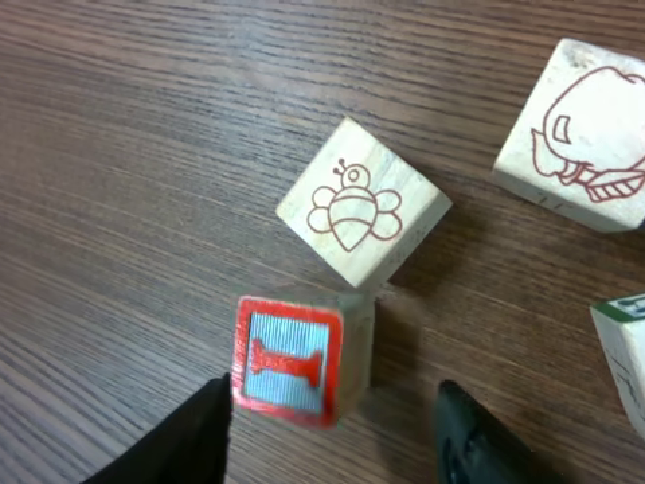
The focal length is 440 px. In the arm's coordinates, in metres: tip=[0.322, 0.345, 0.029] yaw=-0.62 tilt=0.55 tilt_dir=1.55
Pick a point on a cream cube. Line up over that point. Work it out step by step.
Cream cube: at (613, 116)
Going straight down, the gripper lands at: (351, 382)
Offset right in the image: about 0.055 m
Offset up in the image: about 0.060 m
Image right, in the arm's axes = (cos(yaw), sin(yaw)) = (cos(-0.62), sin(-0.62)) = (0.814, -0.581)
Image up, in the arm's axes = (-sin(yaw), cos(yaw)) = (0.581, 0.814)
Move = offset right * image right + offset up * image up = 0.055 * (0.814, -0.581) + 0.060 * (0.581, 0.814) = (0.080, 0.017) m
Target = tip + move = (0.322, 0.345) + (0.080, 0.017) = (0.402, 0.362) m
Distance to move = sqrt(0.080^2 + 0.017^2) = 0.082 m
Already lined up (within 0.02 m)? 0.082 >= 0.02, so no
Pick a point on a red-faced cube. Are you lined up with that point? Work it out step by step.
Red-faced cube: at (303, 338)
Going straight down, the gripper lands at: (351, 382)
Offset right in the image: about -0.011 m
Offset up in the image: about 0.012 m
Image right, in the arm's axes = (cos(yaw), sin(yaw)) = (cos(-0.62), sin(-0.62)) = (0.814, -0.581)
Image up, in the arm's axes = (-sin(yaw), cos(yaw)) = (0.581, 0.814)
Move = offset right * image right + offset up * image up = -0.011 * (0.814, -0.581) + 0.012 * (0.581, 0.814) = (-0.002, 0.016) m
Target = tip + move = (0.322, 0.345) + (-0.002, 0.016) = (0.320, 0.361) m
Distance to move = sqrt((-0.002)^2 + 0.016^2) = 0.016 m
Lined up (within 0.02 m)? 0.016 < 0.02, so yes
